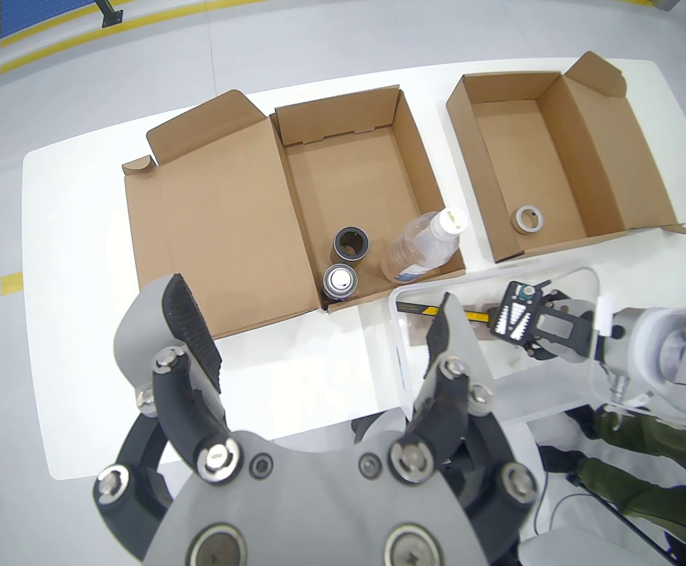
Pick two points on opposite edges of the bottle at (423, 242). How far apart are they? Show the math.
True size ≈ 6.3 cm
Endpoints: (412, 221), (437, 267)
Apparent size = √((437 - 412)² + (267 - 221)²) = 52 px
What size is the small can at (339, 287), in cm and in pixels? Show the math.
True size ≈ 4.9 cm
Endpoints: (339, 263), (339, 301)
Apparent size = 301 - 263 = 38 px
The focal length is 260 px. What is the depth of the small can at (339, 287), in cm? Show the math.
Depth = focal length · true size / apparent size = 260 · 4.9 / 38 = 33.5 cm
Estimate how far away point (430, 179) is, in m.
0.391
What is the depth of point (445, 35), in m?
1.456
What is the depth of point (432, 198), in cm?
39.7
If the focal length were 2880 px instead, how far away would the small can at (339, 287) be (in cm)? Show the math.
Depth = focal length · true size / apparent size = 2880 · 4.9 / 38 = 371.4 cm
